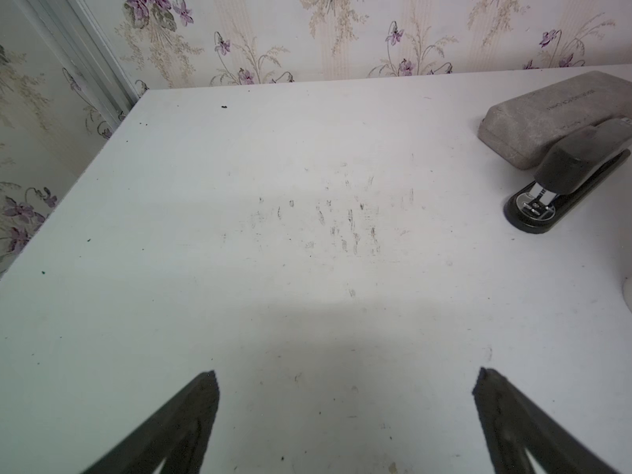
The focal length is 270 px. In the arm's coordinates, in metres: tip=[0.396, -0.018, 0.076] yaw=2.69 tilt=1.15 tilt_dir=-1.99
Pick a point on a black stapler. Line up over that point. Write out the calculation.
Black stapler: at (583, 158)
Going straight down, the gripper lands at: (356, 412)
Offset right in the image ≈ 0.153 m
Offset up in the image ≈ 0.123 m
Image right, in the arm's axes = (cos(yaw), sin(yaw)) = (cos(2.69), sin(2.69)) = (-0.900, 0.436)
Image up, in the arm's axes = (-sin(yaw), cos(yaw)) = (-0.436, -0.900)
Move = offset right * image right + offset up * image up = 0.153 * (-0.900, 0.436) + 0.123 * (-0.436, -0.900) = (-0.191, -0.044) m
Goal = tip + move = (0.396, -0.018) + (-0.191, -0.044) = (0.205, -0.062) m
Length of the move = sqrt((-0.191)^2 + (-0.044)^2) = 0.196 m
Lined up already (within 0.02 m)? 0.196 >= 0.02, so no
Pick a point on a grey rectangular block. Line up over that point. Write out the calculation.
Grey rectangular block: at (527, 122)
Going straight down, the gripper lands at: (356, 412)
Offset right in the image ≈ 0.162 m
Offset up in the image ≈ 0.205 m
Image right, in the arm's axes = (cos(yaw), sin(yaw)) = (cos(2.69), sin(2.69)) = (-0.900, 0.436)
Image up, in the arm's axes = (-sin(yaw), cos(yaw)) = (-0.436, -0.900)
Move = offset right * image right + offset up * image up = 0.162 * (-0.900, 0.436) + 0.205 * (-0.436, -0.900) = (-0.235, -0.114) m
Goal = tip + move = (0.396, -0.018) + (-0.235, -0.114) = (0.161, -0.132) m
Length of the move = sqrt((-0.235)^2 + (-0.114)^2) = 0.261 m
Lined up already (within 0.02 m)? 0.261 >= 0.02, so no
